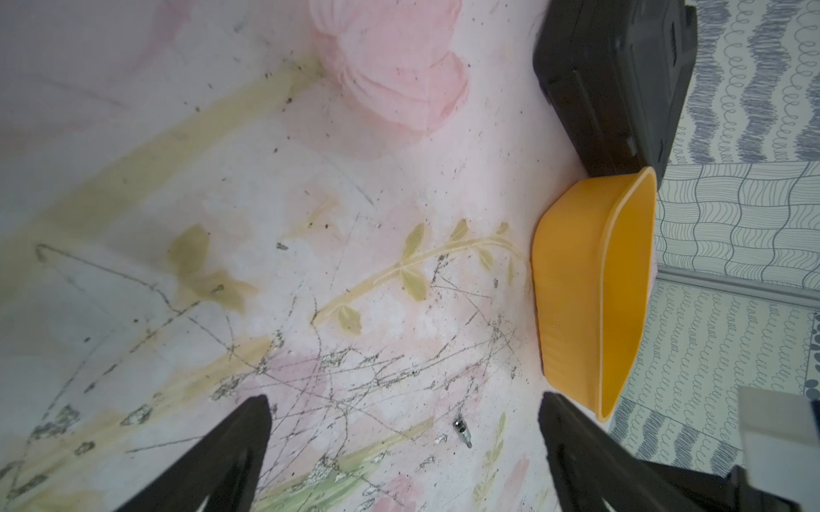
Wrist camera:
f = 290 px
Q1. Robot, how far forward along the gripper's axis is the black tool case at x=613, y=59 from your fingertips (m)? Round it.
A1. 0.17 m

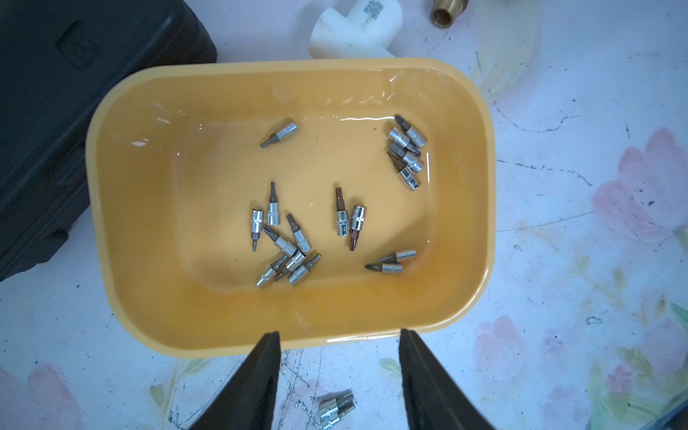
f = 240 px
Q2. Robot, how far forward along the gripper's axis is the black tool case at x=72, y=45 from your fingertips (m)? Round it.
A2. 0.10 m

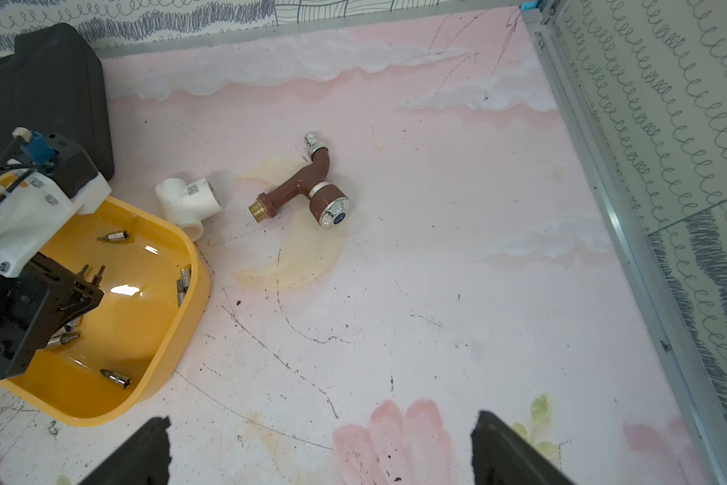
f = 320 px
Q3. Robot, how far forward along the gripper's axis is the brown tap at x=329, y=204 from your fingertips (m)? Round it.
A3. 0.24 m

